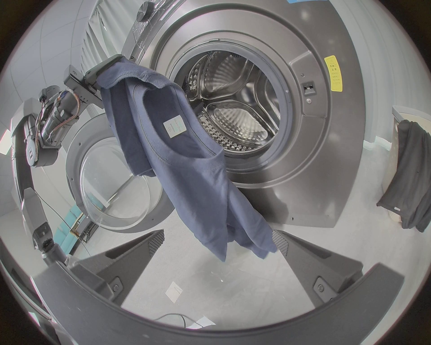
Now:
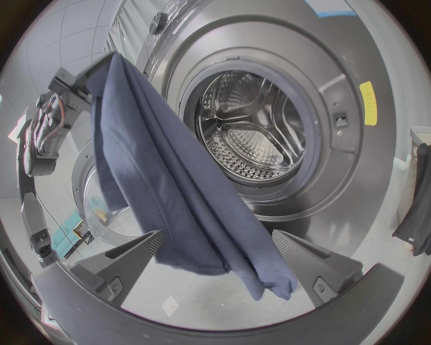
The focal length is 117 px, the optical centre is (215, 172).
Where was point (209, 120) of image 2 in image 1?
[195, 101]
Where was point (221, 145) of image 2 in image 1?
[208, 124]
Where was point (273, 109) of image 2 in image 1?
[255, 87]
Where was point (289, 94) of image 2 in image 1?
[262, 69]
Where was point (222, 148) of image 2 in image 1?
[209, 127]
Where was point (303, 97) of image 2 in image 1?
[274, 70]
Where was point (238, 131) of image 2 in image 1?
[224, 110]
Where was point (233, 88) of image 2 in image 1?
[217, 68]
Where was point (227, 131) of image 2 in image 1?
[214, 110]
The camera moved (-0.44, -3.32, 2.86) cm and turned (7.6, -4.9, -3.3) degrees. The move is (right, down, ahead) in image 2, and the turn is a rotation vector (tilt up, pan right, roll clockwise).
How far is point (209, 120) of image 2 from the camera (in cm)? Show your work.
Same point in image 1: (195, 101)
Lens distortion: too large to triangulate
Depth by eye ~ 53.1 cm
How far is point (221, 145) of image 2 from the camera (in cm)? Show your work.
Same point in image 1: (208, 124)
Lens distortion: small
Corrected for the turn = (208, 124) rotated by (-7.6, 4.9, 3.3) degrees = (220, 141)
Parallax in y = 141 - 145 = -4 px, too small to triangulate
Depth by eye ~ 58.9 cm
